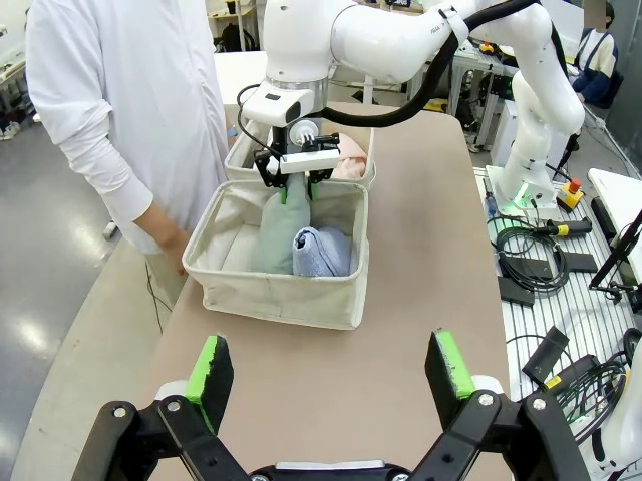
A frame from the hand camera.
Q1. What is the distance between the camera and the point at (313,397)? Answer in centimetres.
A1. 51.7

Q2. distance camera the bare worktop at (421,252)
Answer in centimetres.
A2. 70.5

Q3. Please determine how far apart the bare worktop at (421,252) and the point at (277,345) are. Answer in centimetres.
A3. 33.6

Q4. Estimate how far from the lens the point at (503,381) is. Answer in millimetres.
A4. 521

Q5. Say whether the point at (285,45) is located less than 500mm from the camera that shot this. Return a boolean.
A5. true

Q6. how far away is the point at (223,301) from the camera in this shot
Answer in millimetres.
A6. 599

